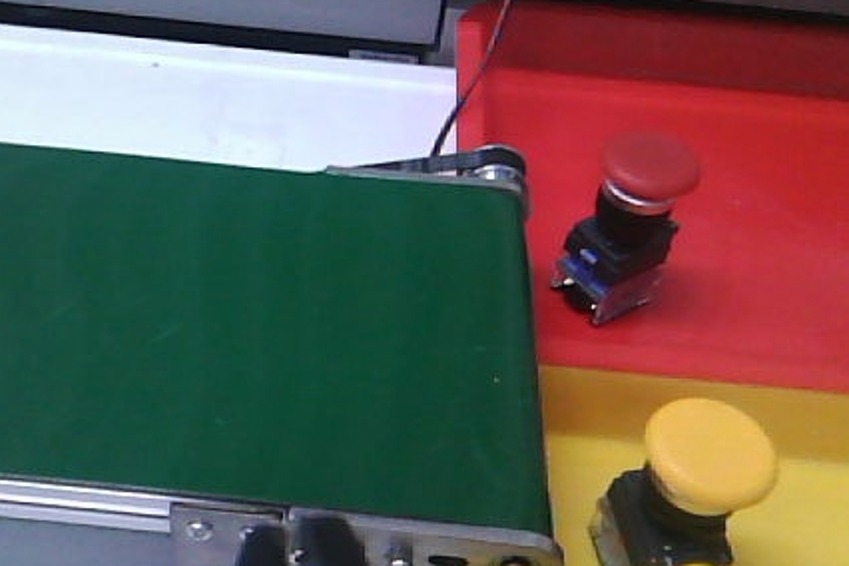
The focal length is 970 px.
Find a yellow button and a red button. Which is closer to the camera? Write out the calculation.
Yellow button: at (714, 459), depth ≈ 28.6 cm
Red button: at (650, 166), depth ≈ 36.9 cm
Comparison: 28.6 < 36.9
Answer: yellow button
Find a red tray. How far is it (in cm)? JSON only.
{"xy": [798, 283], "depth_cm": 43.7}
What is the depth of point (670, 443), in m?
0.29
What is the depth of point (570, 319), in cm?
41.8
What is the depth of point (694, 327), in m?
0.42
